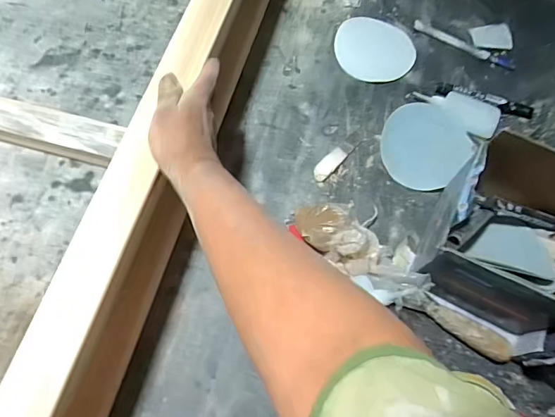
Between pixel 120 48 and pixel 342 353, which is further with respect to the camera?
pixel 120 48

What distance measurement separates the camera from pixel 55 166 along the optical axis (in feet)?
1.75

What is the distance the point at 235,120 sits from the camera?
560 mm

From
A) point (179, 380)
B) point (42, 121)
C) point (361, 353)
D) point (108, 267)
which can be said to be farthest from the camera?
point (42, 121)

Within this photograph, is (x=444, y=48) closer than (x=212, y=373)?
No

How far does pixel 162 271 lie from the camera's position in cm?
46.7

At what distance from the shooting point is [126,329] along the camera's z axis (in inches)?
17.13

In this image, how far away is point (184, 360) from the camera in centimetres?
44.0

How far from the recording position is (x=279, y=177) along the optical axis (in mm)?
528

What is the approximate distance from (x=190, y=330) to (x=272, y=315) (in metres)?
0.23

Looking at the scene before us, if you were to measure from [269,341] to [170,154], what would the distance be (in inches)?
7.17

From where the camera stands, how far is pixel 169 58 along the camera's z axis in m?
0.42

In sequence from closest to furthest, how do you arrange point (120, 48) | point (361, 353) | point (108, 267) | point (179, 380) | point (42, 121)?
point (361, 353), point (108, 267), point (179, 380), point (42, 121), point (120, 48)

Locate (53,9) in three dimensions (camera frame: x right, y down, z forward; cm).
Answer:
(-34.1, -30.3, 63.3)

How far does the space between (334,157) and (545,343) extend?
11.99 inches

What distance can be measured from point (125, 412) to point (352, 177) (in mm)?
369

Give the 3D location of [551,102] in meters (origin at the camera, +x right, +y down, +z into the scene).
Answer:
(0.391, -0.151, 0.593)

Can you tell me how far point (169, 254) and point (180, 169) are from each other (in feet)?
0.52

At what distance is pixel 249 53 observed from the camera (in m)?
0.61

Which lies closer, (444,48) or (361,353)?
(361,353)

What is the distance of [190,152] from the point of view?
350 millimetres

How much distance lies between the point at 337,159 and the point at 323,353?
349mm

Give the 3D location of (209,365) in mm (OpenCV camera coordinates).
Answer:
(-72, 166, 437)
